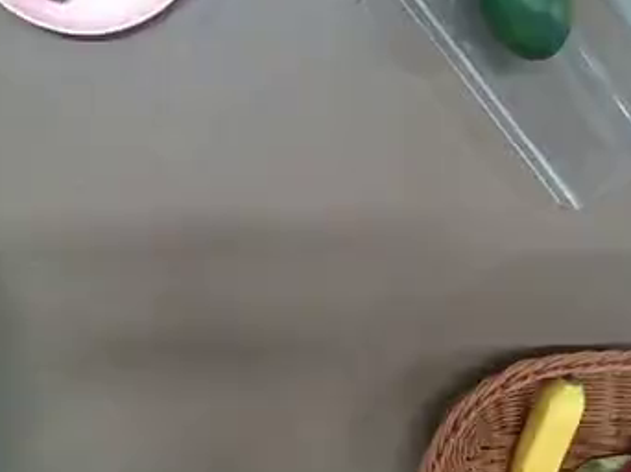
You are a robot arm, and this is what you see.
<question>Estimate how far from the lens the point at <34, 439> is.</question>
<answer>62.1 cm</answer>
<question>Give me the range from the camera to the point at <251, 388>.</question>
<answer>64.4 cm</answer>
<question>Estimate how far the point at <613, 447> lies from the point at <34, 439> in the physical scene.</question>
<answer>54.8 cm</answer>
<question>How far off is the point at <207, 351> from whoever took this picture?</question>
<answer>62.9 cm</answer>
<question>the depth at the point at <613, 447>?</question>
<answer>69.6 cm</answer>
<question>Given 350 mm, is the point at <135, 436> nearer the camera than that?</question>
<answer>No</answer>
